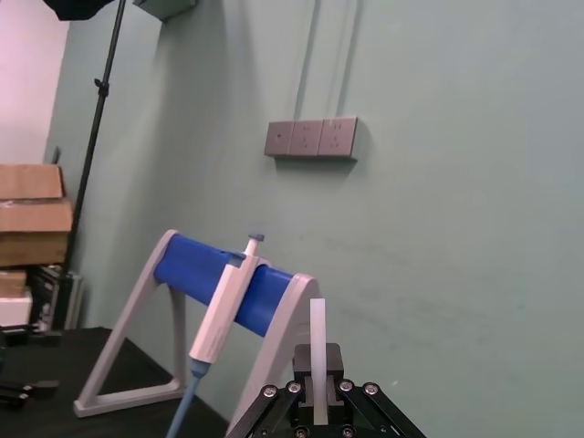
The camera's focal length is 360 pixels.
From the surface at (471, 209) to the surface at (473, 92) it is 21.8 centimetres.
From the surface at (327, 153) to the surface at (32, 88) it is 228.9 centimetres.
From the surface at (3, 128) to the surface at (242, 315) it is 252.3 centimetres.
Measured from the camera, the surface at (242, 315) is 38.6 centimetres away.
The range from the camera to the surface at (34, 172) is 158.0 centimetres.
